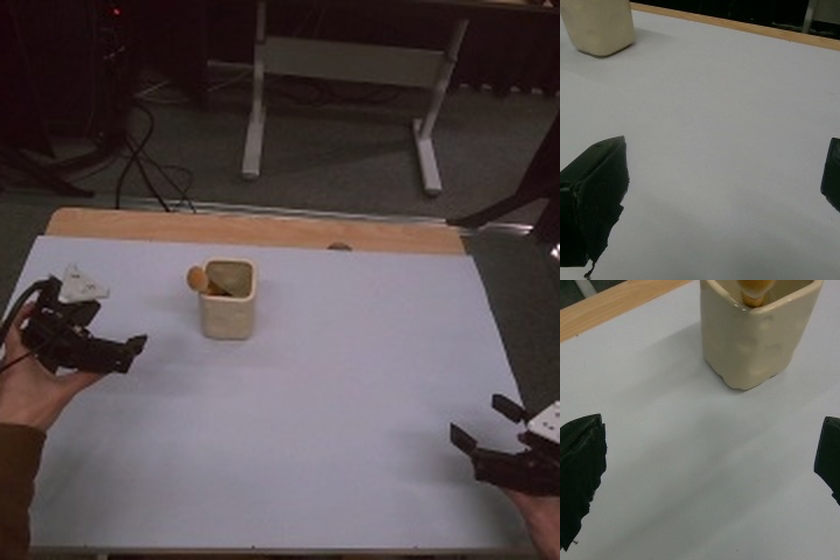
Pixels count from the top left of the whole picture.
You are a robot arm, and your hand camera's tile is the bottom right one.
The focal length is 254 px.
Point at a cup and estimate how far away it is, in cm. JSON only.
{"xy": [757, 329], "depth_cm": 19.5}
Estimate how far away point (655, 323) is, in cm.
33.6
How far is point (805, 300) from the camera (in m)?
0.20
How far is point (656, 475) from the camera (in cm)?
23.8
